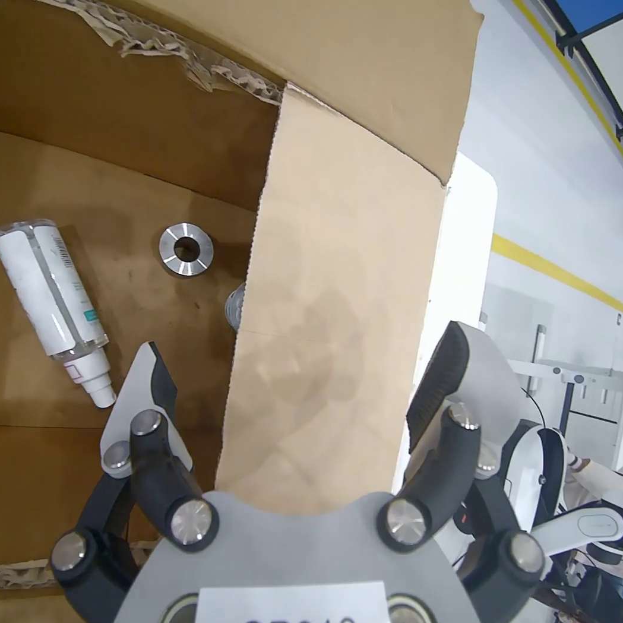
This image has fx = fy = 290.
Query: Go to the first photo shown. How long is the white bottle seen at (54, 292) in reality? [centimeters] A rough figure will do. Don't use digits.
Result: Fifteen centimetres.
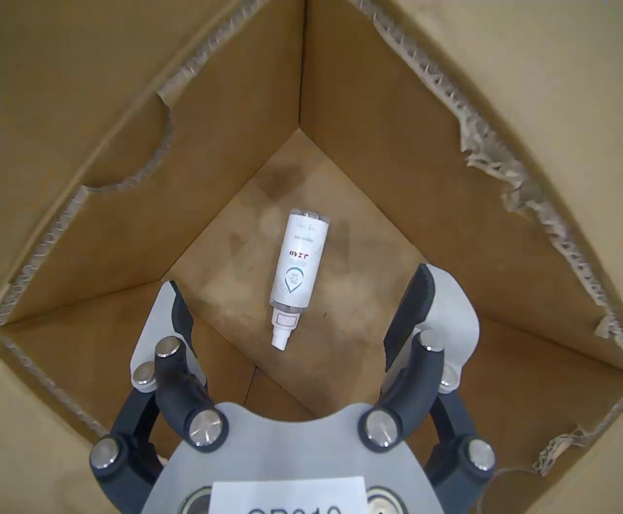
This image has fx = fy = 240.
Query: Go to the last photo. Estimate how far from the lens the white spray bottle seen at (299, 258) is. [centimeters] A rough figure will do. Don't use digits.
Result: Twenty-two centimetres.
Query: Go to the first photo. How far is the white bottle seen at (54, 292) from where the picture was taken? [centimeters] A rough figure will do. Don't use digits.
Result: Twenty centimetres.
